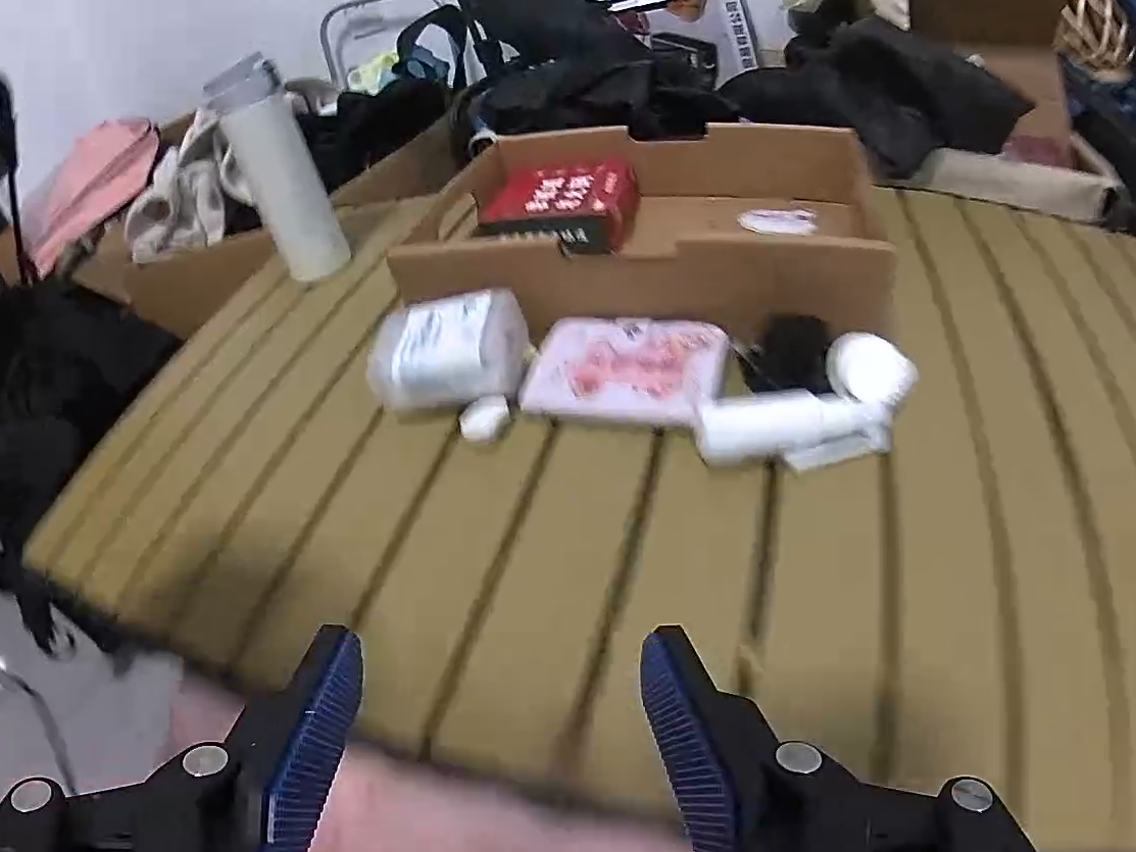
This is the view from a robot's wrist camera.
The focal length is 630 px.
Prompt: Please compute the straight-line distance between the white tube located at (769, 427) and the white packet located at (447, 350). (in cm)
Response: 16.9cm

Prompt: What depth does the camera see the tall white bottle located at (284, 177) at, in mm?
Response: 475mm

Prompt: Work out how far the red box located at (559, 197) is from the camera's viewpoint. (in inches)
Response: 18.0in

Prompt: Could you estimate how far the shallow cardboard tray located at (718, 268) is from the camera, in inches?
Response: 12.2in

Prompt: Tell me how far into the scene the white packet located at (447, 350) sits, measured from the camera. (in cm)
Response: 33.0cm

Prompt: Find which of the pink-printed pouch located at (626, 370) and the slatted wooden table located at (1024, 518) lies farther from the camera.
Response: The pink-printed pouch

